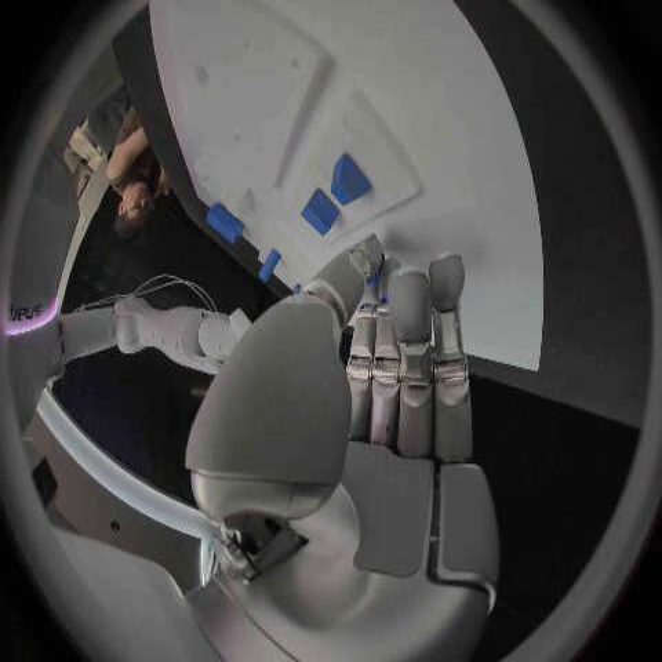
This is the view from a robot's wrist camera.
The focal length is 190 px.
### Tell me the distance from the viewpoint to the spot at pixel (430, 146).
6.1 cm

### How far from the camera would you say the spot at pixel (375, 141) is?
6.9 cm

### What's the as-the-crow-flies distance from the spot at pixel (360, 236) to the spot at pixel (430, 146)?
8.7 cm

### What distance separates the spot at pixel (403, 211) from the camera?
10.1 cm

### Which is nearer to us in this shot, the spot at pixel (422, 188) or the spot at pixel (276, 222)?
the spot at pixel (422, 188)

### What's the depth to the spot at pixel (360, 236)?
14.5 cm

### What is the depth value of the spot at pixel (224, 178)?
16.7 cm

